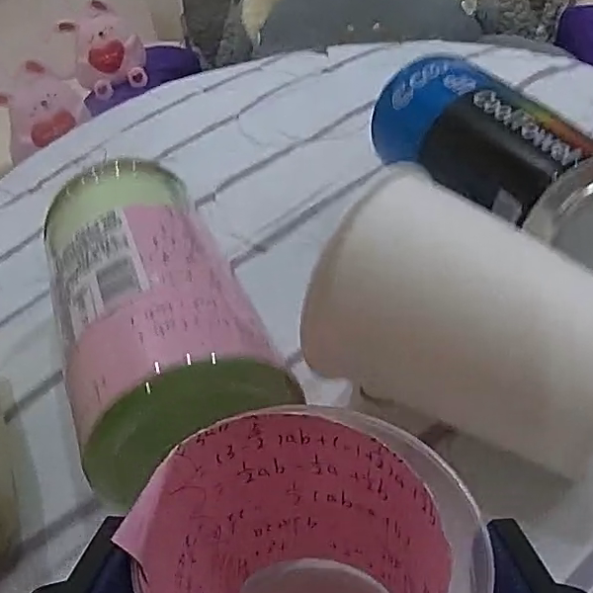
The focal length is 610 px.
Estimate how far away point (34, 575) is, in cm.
18.5
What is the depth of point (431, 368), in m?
0.158
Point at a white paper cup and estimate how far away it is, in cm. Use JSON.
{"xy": [447, 311], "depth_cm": 15.1}
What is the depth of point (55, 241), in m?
0.213
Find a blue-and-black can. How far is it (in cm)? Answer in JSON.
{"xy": [496, 146], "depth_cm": 19.3}
